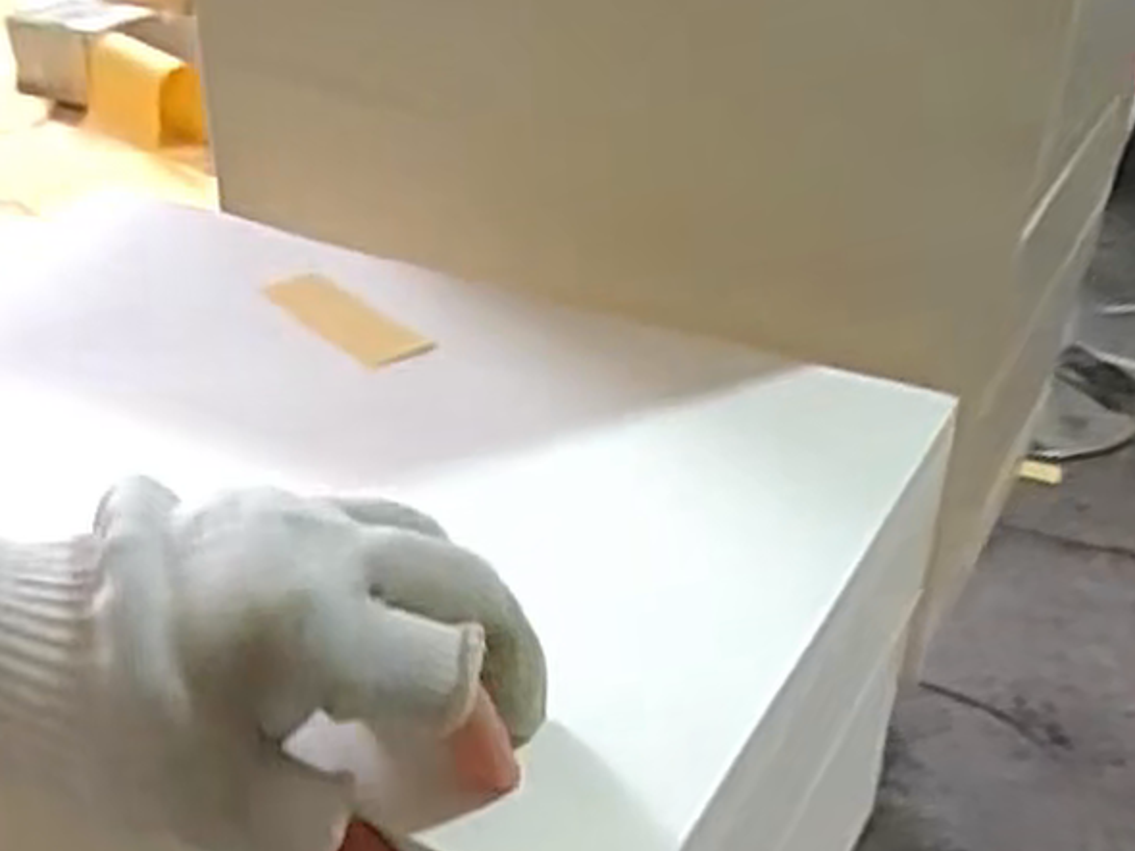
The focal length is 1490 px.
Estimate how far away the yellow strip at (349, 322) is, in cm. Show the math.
Edges: (275, 281), (409, 361)
Actual span ≈ 5.8 cm
Span in pixels = √((409 - 275)² + (361 - 281)²) = 156 px
Distance from the camera = focal length × actual span / span in pixels = 1490 × 5.8 / 156 = 55.4 cm
